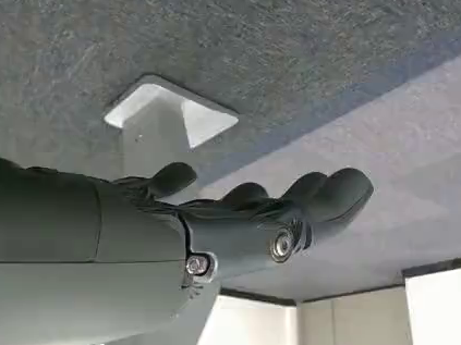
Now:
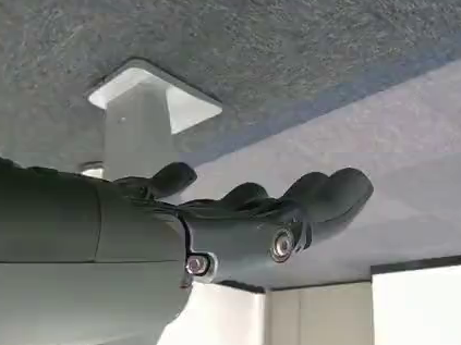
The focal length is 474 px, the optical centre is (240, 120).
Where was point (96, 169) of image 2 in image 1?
hidden
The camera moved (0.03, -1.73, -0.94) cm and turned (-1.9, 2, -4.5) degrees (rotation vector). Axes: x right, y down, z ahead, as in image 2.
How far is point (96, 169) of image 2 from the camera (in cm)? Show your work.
Same point in image 1: hidden, so can't triangulate
Estimated depth: about 173.6 cm
